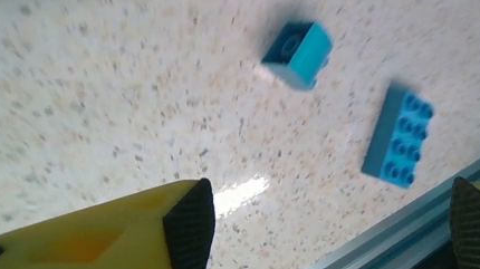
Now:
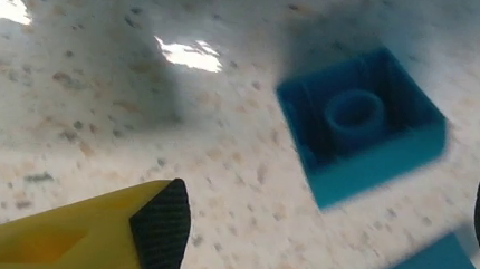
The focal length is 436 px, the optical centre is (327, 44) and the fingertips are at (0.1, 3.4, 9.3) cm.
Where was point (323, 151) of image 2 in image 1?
[281, 62]
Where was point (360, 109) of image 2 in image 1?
[292, 44]
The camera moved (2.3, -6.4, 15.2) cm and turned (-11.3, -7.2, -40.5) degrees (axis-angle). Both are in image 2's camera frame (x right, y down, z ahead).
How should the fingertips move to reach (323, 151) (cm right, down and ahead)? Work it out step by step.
Match in image 1: (281, 62)
Lens distortion: small
Without the rotation = (281, 62) rotated by (11.3, 7.2, 40.5) degrees = (360, -33)
Disparity in y = -33 − 151 = -184 px
Pixels from centre = -33 − 44 = -77 px
Depth = (focal length × move down − pixels from centre × move ahead) / disparity = (436 × (-6.4) − (-77) × 15.2) / (-184) = (-2790.4 − (-1170.4)) / (-184) = -1620 / (-184) = 8.8 cm
Right of the camera = (x − centre x) × depth / focal length = (323 − 327) × 8.8 / 436 = -0.1 cm
Down from the camera = (y − centre y) × depth / focal length = (151 − 44) × 8.8 / 436 = 2.2 cm
Offset = (right, down, depth) − fingertips = (-0.1, 2.2, 8.8) − (0.1, 3.4, 9.3) = (-0.2, -1.2, -0.5) cm
Would closing now pinch that exact spot? maybe
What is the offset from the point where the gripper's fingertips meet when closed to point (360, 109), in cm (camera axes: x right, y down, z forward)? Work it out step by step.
Match in image 1: (292, 44)
Lens distortion: small
Without the rotation = (292, 44) rotated by (11.3, 7.2, 40.5) degrees = (381, -41)
Disparity in y = -41 − 109 = -150 px
Pixels from centre = -41 − 44 = -85 px
Depth = (focal length × move down − pixels from centre × move ahead) / disparity = (436 × (-6.4) − (-85) × 15.2) / (-150) = (-2790.4 − (-1292)) / (-150) = -1498.4 / (-150) = 10.0 cm
Right of the camera = (x − centre x) × depth / focal length = (360 − 327) × 10.0 / 436 = 0.8 cm
Down from the camera = (y − centre y) × depth / focal length = (109 − 44) × 10.0 / 436 = 1.5 cm
Offset = (right, down, depth) − fingertips = (0.8, 1.5, 10.0) − (0.1, 3.4, 9.3) = (0.7, -1.9, 0.7) cm
Would closing now pinch that exact spot? maybe
